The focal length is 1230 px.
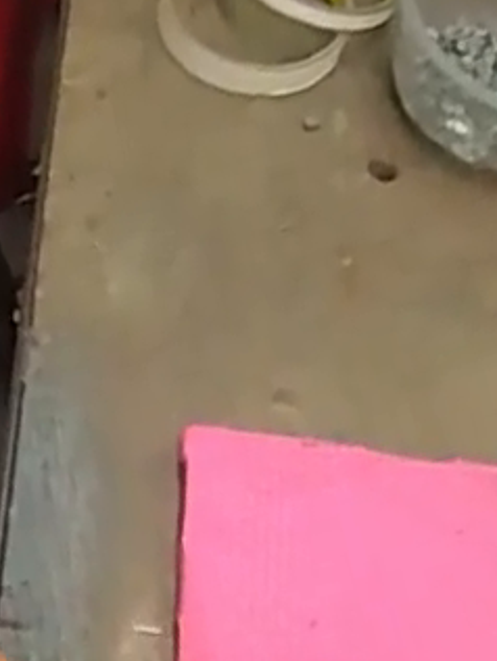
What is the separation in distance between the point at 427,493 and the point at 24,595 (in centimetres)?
14.4

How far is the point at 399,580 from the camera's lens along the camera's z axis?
421mm

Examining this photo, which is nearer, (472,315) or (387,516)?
(387,516)

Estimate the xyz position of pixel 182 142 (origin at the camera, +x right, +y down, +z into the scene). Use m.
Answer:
(-0.027, -0.077, 0.504)

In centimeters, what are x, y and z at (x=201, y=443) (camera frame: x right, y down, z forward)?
(-1.6, 3.9, 42.5)

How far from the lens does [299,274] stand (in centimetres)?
48.8

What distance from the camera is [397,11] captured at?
54.0 centimetres

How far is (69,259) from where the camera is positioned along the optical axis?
0.464m

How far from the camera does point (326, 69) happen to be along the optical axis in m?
0.532

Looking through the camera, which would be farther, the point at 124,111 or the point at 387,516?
the point at 124,111

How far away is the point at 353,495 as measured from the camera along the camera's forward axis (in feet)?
1.420

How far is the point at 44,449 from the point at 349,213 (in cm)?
16.5

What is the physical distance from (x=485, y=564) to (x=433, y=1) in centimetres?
24.9

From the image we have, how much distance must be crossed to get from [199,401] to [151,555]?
6.3cm

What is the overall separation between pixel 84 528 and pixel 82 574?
1.6 cm

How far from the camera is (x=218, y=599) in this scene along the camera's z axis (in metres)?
0.405

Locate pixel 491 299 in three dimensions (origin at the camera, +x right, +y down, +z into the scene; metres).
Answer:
(0.096, -0.013, 0.502)

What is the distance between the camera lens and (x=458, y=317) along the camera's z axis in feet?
1.619

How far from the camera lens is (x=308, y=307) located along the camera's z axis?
18.94 inches

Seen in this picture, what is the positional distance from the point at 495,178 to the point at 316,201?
0.078 m
